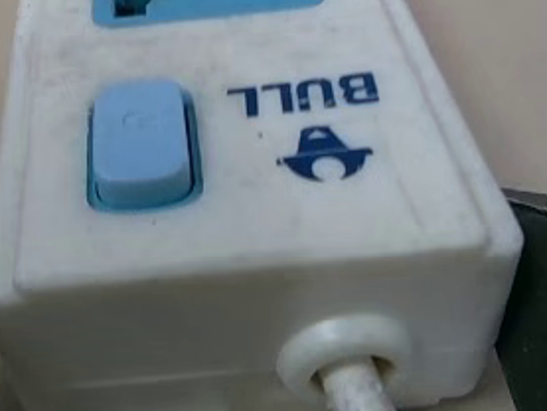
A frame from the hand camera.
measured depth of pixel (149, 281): 7.7cm.
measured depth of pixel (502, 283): 8.4cm.
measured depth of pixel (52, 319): 7.8cm.
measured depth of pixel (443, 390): 9.8cm.
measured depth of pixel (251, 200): 8.3cm.
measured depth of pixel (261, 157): 8.8cm.
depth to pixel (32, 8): 10.8cm.
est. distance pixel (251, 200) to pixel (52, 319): 2.4cm.
